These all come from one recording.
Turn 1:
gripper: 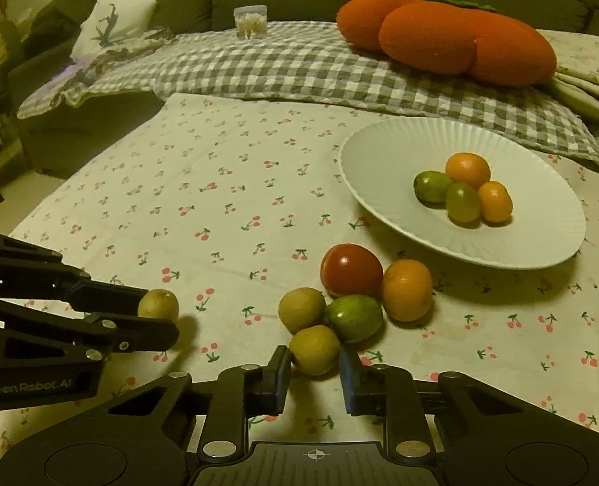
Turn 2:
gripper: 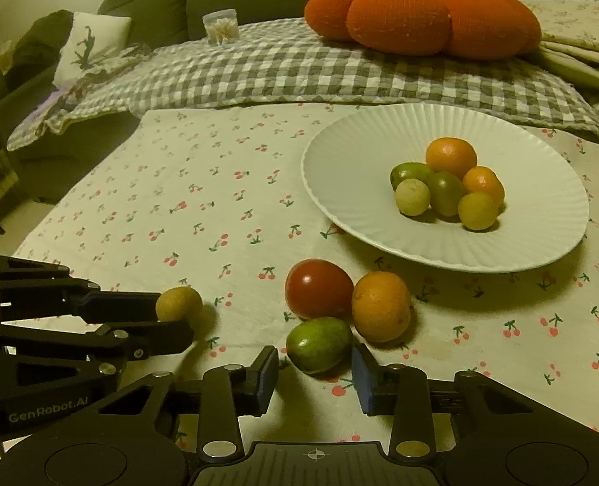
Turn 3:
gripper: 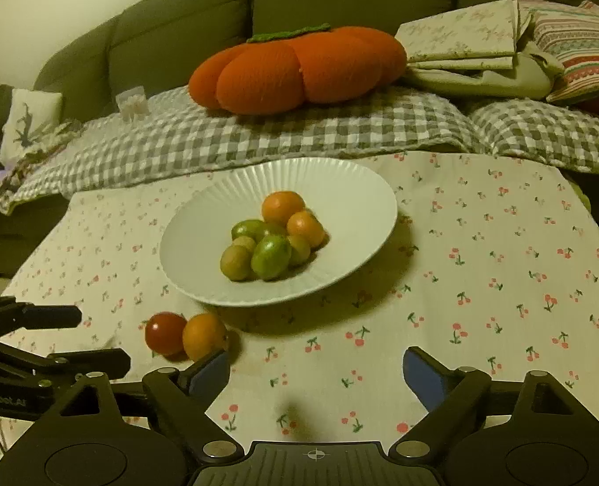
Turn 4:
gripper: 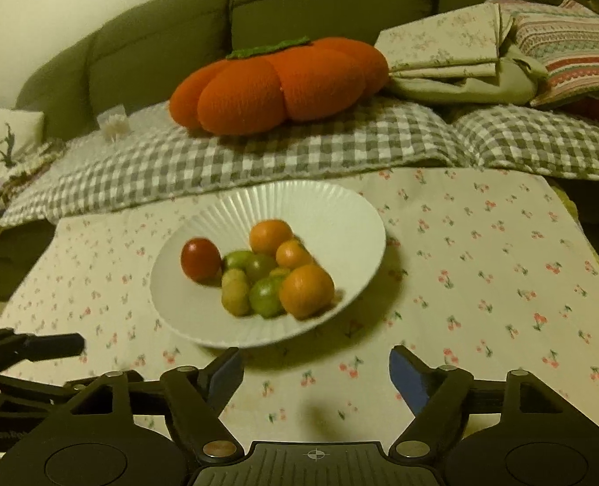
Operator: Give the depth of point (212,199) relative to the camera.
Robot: About 44.2 centimeters.
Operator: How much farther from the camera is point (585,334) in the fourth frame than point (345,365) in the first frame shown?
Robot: 6.9 centimeters.
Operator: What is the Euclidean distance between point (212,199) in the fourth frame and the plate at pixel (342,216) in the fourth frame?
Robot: About 21.3 centimeters.
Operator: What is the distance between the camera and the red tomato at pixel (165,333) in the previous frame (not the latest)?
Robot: About 21.7 centimeters.
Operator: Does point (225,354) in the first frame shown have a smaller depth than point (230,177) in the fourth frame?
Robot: Yes.
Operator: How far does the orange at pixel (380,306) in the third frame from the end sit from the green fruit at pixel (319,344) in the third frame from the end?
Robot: About 3.4 centimeters.
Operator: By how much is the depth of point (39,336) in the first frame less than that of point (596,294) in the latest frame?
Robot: 10.8 centimeters.
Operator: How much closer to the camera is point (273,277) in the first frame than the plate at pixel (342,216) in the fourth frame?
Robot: 9.2 centimeters.
